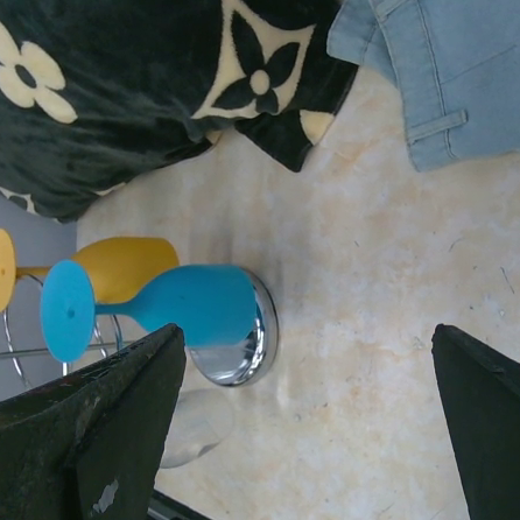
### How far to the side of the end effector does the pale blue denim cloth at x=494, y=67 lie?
14.4 cm right to line up with the pale blue denim cloth at x=494, y=67.

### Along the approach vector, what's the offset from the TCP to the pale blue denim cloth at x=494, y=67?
28.1 cm ahead.

